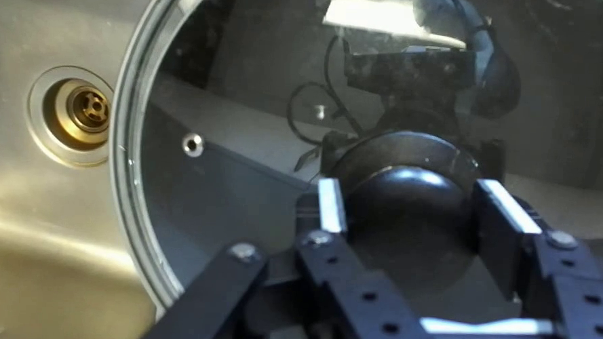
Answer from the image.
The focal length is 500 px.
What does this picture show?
A black gripper is positioned over the dark knob of a glass lid with a metal rim, next to a shiny metal surface with a brass-coloured fitting.

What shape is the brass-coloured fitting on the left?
Round, with a ring around it

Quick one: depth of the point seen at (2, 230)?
Somewhere near 63.9 centimetres.

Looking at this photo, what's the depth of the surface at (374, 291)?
I'd estimate 9.9 centimetres.

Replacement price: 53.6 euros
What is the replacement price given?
The replacement price is 53.6 euros.

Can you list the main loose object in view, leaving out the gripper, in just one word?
Lid

